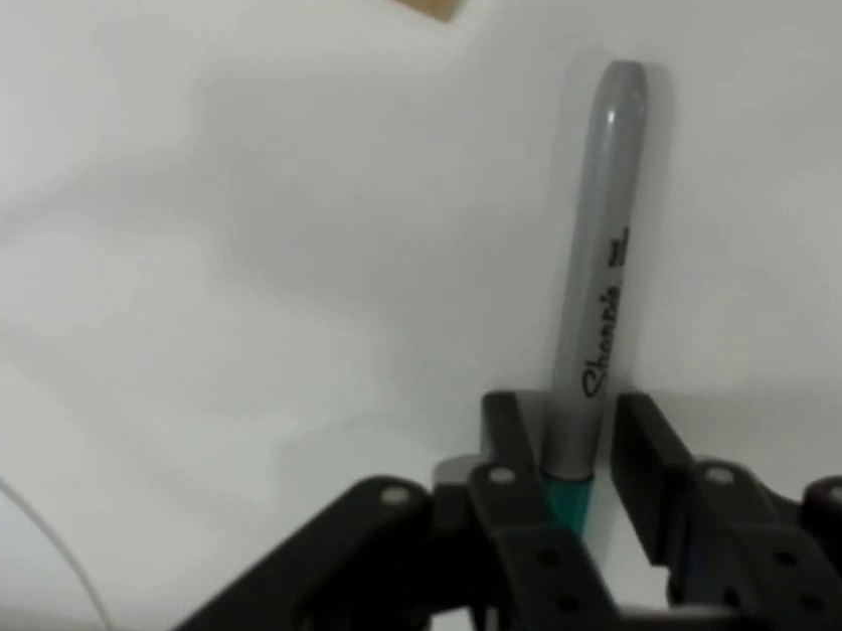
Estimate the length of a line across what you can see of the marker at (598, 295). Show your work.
Physical size ≈ 1.1 cm
Edges: (566, 291), (621, 299)
Size in pixels = √((621 - 566)² + (299 - 291)²) = 56 px
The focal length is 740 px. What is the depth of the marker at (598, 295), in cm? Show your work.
Distance from the camera = focal length × physical size / size in pixels = 740 × 1.1 / 56 = 14.5 cm
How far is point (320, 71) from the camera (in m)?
0.141
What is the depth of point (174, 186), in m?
0.149
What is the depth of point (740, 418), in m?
0.172
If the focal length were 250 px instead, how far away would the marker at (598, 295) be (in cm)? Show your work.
Distance from the camera = focal length × physical size / size in pixels = 250 × 1.1 / 56 = 4.9 cm
